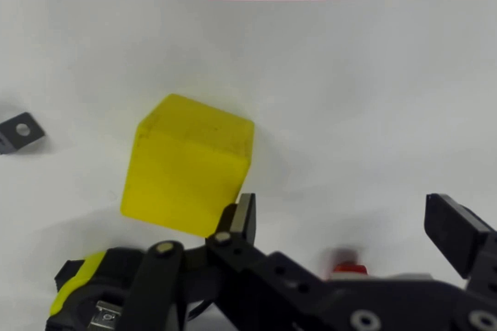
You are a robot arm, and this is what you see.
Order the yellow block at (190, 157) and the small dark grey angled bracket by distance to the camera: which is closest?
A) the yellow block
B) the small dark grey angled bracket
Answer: A) the yellow block
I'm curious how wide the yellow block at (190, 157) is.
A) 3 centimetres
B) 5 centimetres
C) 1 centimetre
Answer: B) 5 centimetres
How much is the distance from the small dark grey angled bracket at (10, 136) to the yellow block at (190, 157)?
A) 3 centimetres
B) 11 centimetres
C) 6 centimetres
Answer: B) 11 centimetres
